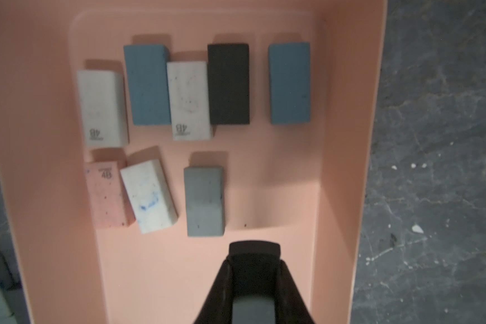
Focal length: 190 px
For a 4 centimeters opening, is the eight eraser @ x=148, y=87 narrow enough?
yes
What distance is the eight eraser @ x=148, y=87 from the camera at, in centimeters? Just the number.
11.6
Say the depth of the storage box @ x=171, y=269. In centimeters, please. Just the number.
14.9
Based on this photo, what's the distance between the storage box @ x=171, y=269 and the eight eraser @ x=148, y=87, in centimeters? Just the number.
12.7
